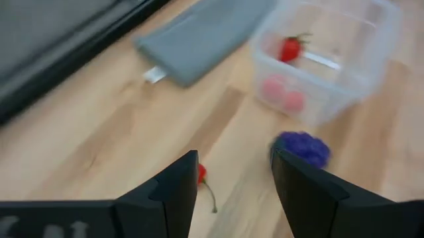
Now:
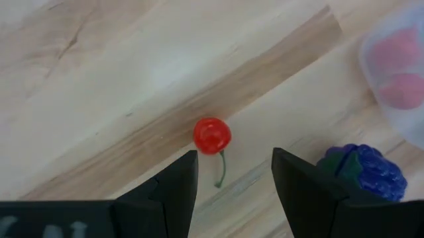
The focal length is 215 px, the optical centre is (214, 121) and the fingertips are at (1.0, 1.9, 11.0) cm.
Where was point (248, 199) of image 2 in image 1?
[241, 213]
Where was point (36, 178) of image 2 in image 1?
out of view
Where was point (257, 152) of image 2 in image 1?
[231, 175]
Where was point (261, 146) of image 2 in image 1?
[231, 170]
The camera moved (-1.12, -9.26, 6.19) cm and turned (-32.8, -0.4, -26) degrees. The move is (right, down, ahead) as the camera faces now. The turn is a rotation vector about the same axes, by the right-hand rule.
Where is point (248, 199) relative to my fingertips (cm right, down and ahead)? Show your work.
In image 1: (241, 213)
Lens distortion: small
Corrected for the turn = (241, 213) rotated by (32.8, 0.4, 26) degrees = (227, 91)
Parallax in y = 91 - 199 = -108 px
Pixels from centre = 91 - 121 = -30 px
Depth = (focal length × move down - pixels from centre × move ahead) / parallax = (215 × (-9.26) - (-30) × 6.19) / (-108) = (-1990.9 - (-185.7)) / (-108) = -1805.2 / (-108) = 16.7 cm
Right of the camera = (x - centre x) × depth / focal length = (248 - 214) × 16.7 / 215 = 2.6 cm
Down from the camera = (y - centre y) × depth / focal length = (199 - 121) × 16.7 / 215 = 6.1 cm
Offset = (right, down, depth) - fingertips = (2.6, 6.1, 16.7) - (1.0, 1.9, 11.0) = (1.6, 4.2, 5.7) cm
Would the fingertips close on that exact spot? no
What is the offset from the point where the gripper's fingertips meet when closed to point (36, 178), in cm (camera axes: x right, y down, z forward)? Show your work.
In image 1: out of view, so can't triangulate
Depth by eye ≈ 14.9 cm
Right of the camera ≈ -12.5 cm
Down from the camera ≈ 4.0 cm
Offset = (right, down, depth) - fingertips = (-12.5, 4.0, 14.9) - (1.0, 1.9, 11.0) = (-13.5, 2.1, 3.9) cm
Would the fingertips close on that exact spot? no
